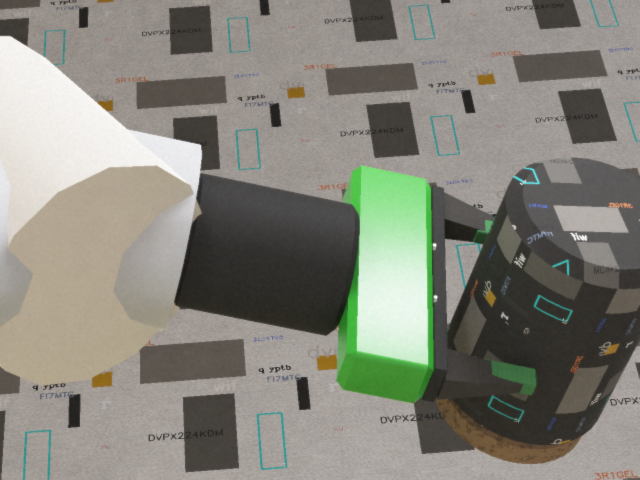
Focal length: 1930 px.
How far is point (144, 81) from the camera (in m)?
2.66
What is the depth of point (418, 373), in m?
0.82
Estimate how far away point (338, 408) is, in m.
2.18
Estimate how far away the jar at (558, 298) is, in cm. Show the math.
True span ≈ 14.7 cm
Edges: (492, 456), (614, 166)
Apparent span = √((614 − 492)² + (456 − 166)²) = 315 px
Depth = focal length × true span ÷ apparent span = 1930 × 14.7 ÷ 315 = 90.1 cm
